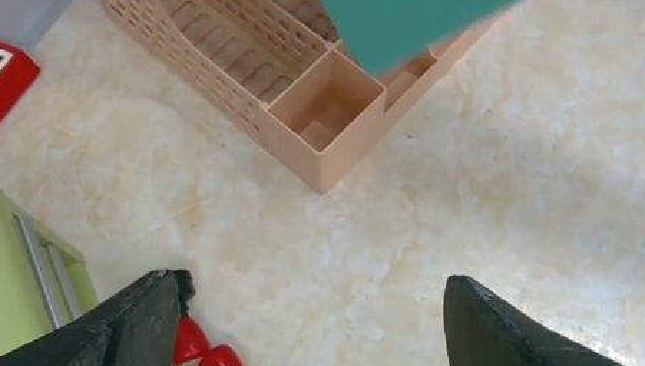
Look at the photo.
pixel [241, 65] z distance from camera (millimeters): 641
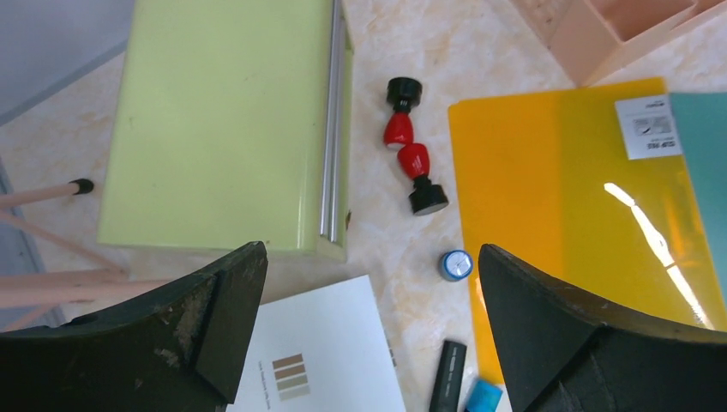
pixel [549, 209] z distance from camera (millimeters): 410
